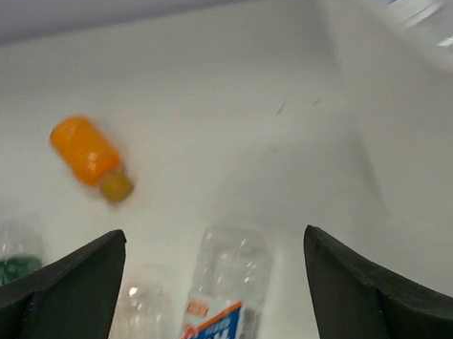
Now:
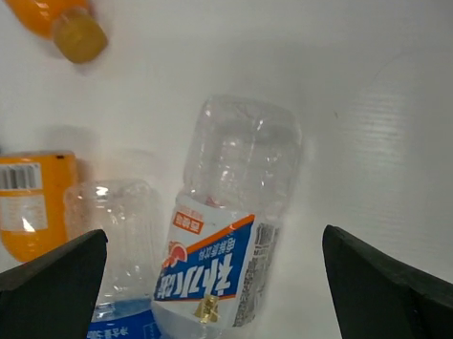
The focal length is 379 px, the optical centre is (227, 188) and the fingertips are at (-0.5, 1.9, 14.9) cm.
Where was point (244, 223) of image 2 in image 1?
[235, 308]
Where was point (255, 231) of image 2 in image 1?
[243, 313]
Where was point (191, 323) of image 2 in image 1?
out of view
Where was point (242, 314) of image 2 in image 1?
out of view
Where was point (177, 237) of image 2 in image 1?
[190, 320]
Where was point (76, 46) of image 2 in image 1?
[115, 192]
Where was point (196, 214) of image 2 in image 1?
[203, 303]
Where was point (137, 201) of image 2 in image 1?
[157, 300]
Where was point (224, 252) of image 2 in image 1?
[222, 328]
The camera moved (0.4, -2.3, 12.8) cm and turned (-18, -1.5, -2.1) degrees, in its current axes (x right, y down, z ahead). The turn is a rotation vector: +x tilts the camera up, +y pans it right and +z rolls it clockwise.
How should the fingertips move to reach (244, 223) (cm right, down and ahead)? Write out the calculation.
Same point in image 1: (235, 308)
Lens distortion: small
Corrected for the turn = (235, 308) rotated by (18, 1.5, 2.1) degrees = (242, 186)
Disparity in y = 186 - 223 = -37 px
Pixels from centre = 186 - 188 = -2 px
Depth = (focal length * move down - pixels from centre * move ahead) / disparity = (379 * (-2.3) - (-2) * 12.8) / (-37) = (-871.7 - (-25.6)) / (-37) = -846.1 / (-37) = 22.9 cm
Right of the camera = (x - centre x) * depth / focal length = (244 - 227) * 22.9 / 379 = 1.0 cm
Down from the camera = (y - centre y) * depth / focal length = (223 - 188) * 22.9 / 379 = 2.1 cm
From the fingertips = (right, down, depth) - fingertips = (1.0, 2.1, 22.9) - (-0.5, 1.9, 14.9) = (1.5, 0.2, 8.0) cm
Between the fingers? no
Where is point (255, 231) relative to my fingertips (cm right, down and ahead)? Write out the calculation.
Same point in image 1: (243, 313)
Lens distortion: small
Corrected for the turn = (243, 313) rotated by (18, 1.5, 2.1) degrees = (250, 190)
Disparity in y = 190 - 231 = -41 px
Pixels from centre = 190 - 188 = 2 px
Depth = (focal length * move down - pixels from centre * move ahead) / disparity = (379 * (-2.3) - 2 * 12.8) / (-41) = (-871.7 - 25.6) / (-41) = -897.3 / (-41) = 21.9 cm
Right of the camera = (x - centre x) * depth / focal length = (255 - 227) * 21.9 / 379 = 1.6 cm
Down from the camera = (y - centre y) * depth / focal length = (231 - 188) * 21.9 / 379 = 2.5 cm
From the fingertips = (right, down, depth) - fingertips = (1.6, 2.5, 21.9) - (-0.5, 1.9, 14.9) = (2.1, 0.6, 7.0) cm
Between the fingers? no
